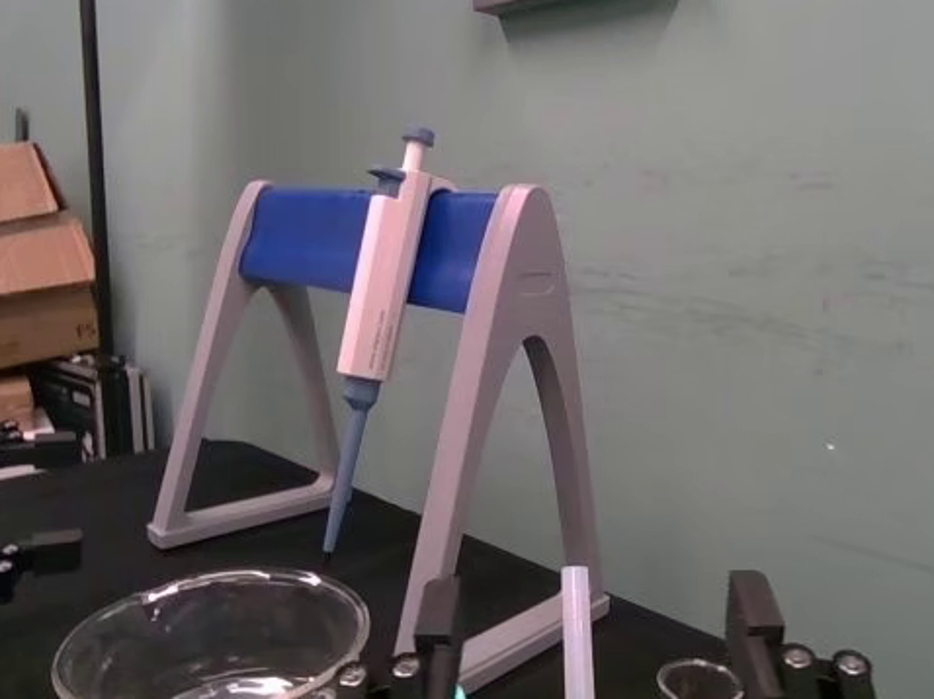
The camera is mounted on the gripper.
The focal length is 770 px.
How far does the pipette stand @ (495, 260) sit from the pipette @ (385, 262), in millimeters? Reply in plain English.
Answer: The actual distance between the pipette @ (385, 262) and the pipette stand @ (495, 260) is close to 70 millimeters.
